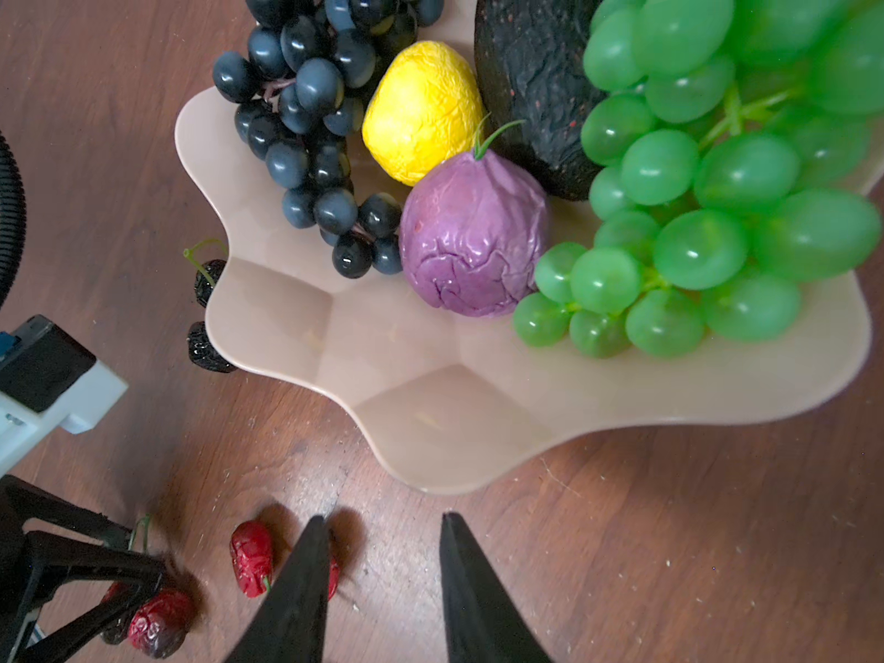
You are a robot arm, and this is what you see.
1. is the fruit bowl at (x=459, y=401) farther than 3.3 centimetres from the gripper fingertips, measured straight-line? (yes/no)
yes
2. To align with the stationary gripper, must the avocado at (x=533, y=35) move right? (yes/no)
no
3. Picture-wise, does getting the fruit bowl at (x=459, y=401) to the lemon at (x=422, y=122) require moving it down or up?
up
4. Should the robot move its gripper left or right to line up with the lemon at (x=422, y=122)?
right
